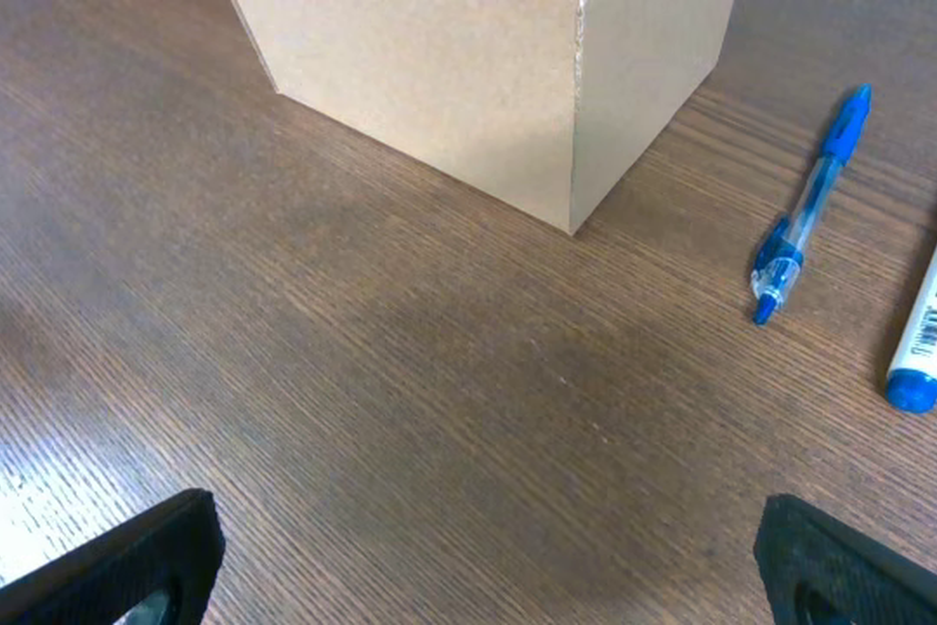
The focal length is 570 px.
> Please say whether the blue marker located at [922, 363] lies to the right of the robot's hand.
Yes.
> What is the projected distance from the fingertips to the blue marker located at [922, 363] along the approach direction (centimeters)? Number only.
8.5
